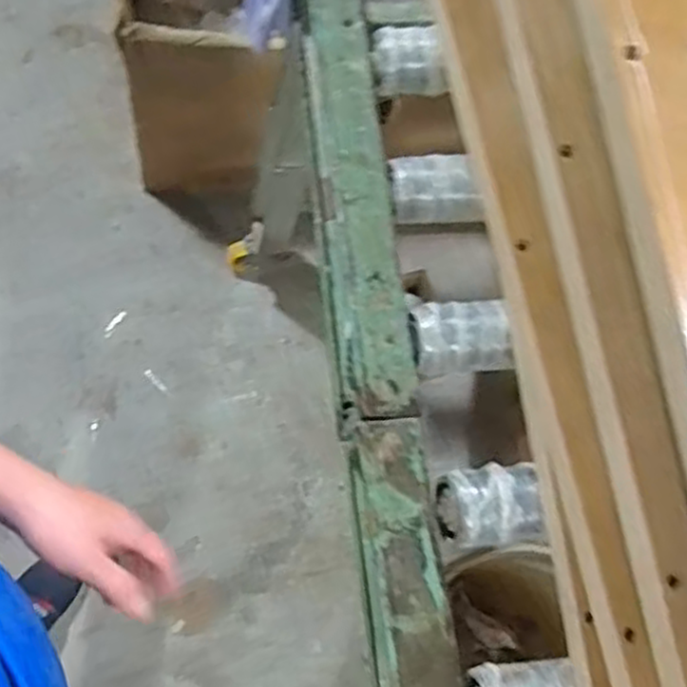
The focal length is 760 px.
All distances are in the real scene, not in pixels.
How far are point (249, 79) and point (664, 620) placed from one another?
0.997 m

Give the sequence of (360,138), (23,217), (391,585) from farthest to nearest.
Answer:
(23,217) > (360,138) > (391,585)

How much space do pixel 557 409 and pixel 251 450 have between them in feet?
2.801

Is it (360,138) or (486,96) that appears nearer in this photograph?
(486,96)

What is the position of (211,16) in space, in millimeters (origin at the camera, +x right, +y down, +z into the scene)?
(-240, -582, 1342)

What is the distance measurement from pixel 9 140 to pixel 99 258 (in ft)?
1.108

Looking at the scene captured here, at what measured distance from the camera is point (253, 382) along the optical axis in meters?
1.385

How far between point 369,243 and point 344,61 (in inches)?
7.40

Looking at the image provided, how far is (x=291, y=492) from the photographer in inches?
52.13

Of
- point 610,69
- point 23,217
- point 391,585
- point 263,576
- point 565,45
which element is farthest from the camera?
point 23,217

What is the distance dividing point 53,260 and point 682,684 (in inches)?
48.98

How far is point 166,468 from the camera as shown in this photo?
1307mm

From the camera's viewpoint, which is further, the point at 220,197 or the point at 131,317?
the point at 220,197

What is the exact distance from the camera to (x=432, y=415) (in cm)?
145.8

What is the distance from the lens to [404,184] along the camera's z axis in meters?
0.707

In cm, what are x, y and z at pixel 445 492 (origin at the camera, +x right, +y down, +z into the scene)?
(8.0, 12.2, 62.5)

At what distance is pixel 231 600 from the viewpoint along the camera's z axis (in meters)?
1.256

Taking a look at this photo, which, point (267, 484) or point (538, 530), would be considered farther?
point (267, 484)

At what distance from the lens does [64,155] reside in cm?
149.4

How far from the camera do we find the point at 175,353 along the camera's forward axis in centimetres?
137.1

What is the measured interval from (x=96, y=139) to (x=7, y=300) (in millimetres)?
395

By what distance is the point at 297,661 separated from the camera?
48.30 inches

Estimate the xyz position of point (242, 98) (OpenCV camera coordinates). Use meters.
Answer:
(-0.170, -0.403, 1.243)
